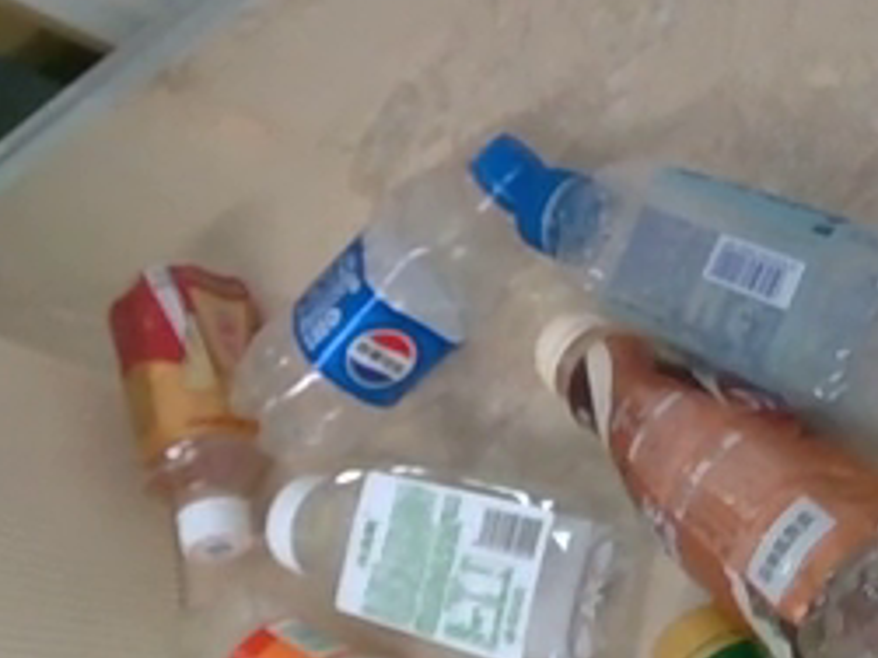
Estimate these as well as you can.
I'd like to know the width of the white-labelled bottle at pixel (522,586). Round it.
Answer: 2 in
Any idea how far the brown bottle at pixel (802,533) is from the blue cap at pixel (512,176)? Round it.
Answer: 8 in
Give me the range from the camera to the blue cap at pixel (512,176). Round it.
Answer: 20 in
